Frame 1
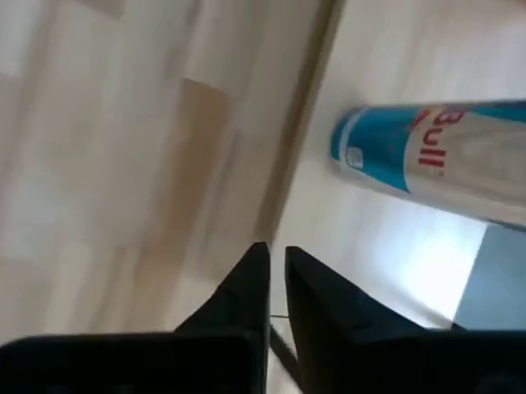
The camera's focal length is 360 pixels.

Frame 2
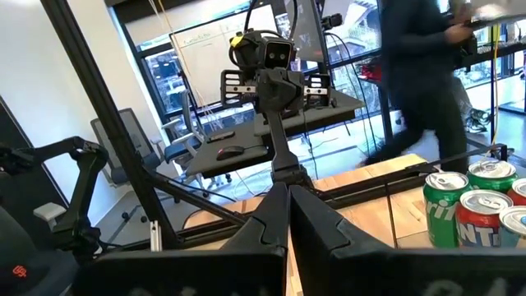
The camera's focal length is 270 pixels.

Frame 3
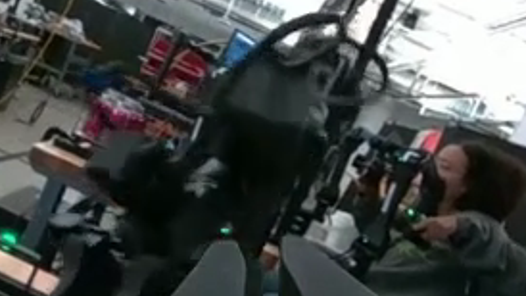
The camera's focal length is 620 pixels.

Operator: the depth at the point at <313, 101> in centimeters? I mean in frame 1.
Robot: The camera is 22.3cm from the point at <313, 101>.
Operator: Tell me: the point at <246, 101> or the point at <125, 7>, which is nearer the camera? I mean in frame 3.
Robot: I'd say the point at <246, 101>.
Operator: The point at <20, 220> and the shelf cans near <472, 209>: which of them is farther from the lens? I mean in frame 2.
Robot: The point at <20, 220>, I'd say.
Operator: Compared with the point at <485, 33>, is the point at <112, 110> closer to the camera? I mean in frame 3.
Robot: yes
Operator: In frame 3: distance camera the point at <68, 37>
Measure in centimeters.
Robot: Somewhere near 546.0cm.
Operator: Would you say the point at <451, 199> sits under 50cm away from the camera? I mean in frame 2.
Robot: yes
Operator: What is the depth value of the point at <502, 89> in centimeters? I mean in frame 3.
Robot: Maybe 523.0cm.
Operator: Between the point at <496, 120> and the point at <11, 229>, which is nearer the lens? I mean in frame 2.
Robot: Going with the point at <11, 229>.
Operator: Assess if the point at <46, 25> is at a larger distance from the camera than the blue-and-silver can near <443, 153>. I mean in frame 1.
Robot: yes
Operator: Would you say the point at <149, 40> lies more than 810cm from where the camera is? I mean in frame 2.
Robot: no
